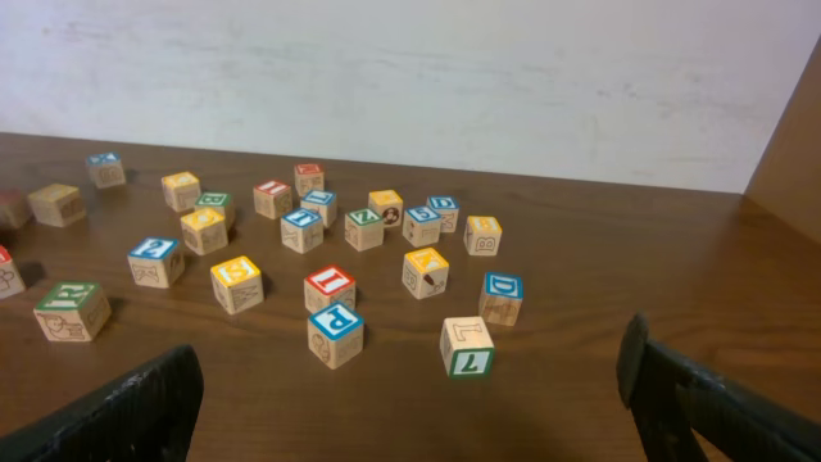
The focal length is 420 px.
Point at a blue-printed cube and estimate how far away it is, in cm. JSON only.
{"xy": [503, 288], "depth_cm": 34.5}
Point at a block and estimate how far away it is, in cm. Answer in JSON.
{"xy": [335, 322], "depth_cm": 29.2}
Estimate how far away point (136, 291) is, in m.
0.343
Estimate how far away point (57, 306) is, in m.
0.281
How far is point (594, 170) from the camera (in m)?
0.640
